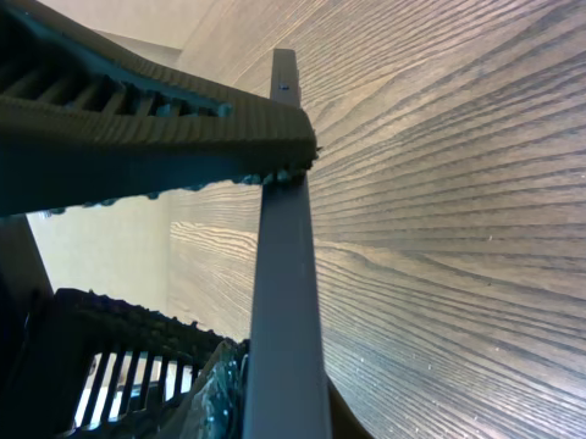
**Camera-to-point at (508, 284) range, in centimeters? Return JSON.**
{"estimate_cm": 20.2}

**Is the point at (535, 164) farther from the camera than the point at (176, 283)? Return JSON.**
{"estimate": false}

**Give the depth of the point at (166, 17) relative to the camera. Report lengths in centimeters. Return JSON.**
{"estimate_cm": 73.1}

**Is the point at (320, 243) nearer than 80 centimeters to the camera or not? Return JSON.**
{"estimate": true}

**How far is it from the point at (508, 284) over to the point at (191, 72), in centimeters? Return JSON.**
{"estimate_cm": 69.4}

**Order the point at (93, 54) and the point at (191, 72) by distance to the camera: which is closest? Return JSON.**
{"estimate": "point at (93, 54)"}

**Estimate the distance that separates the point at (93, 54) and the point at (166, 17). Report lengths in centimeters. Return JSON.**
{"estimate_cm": 77.2}

